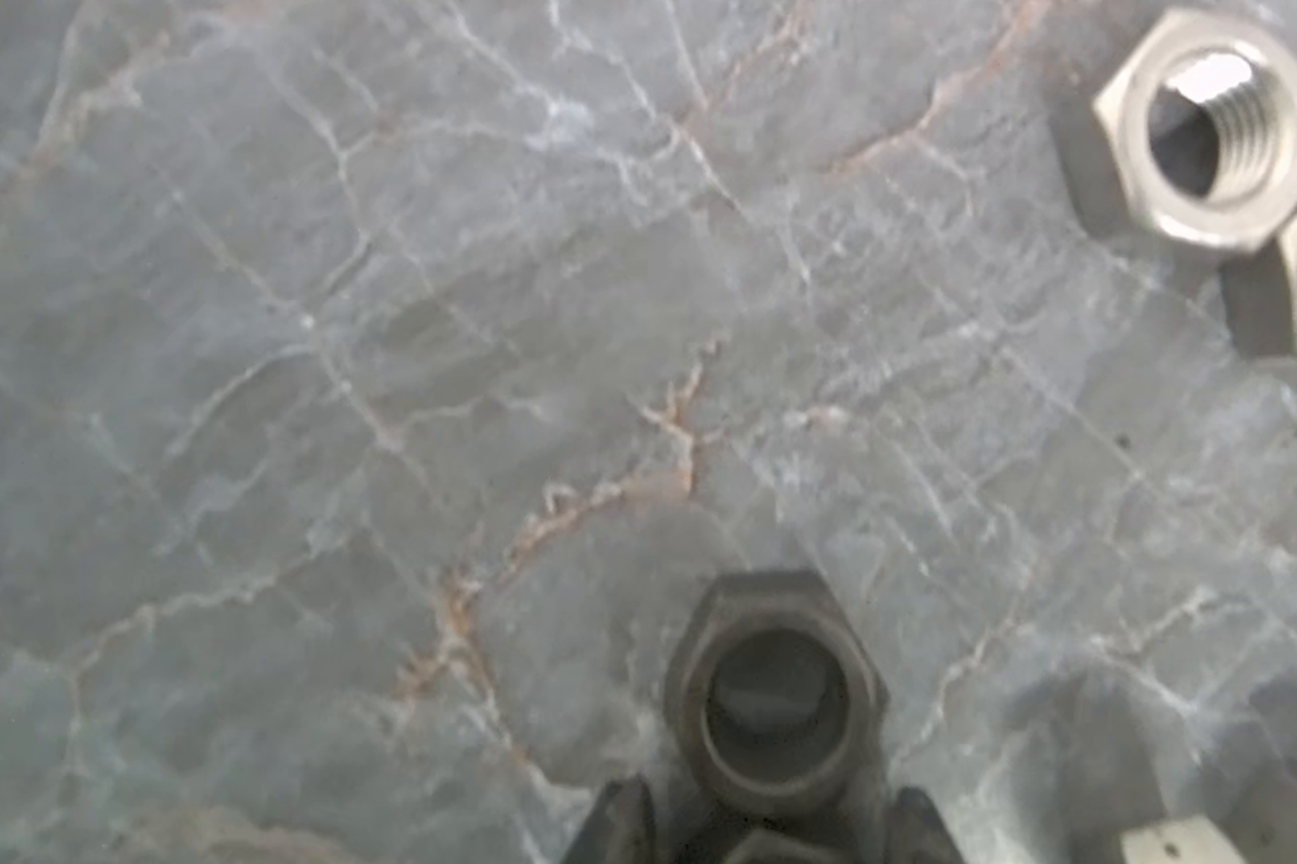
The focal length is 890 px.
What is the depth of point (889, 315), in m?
0.098
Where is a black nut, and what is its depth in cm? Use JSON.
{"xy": [779, 698], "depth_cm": 9.4}
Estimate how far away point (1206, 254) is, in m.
0.095
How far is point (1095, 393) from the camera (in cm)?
10.0
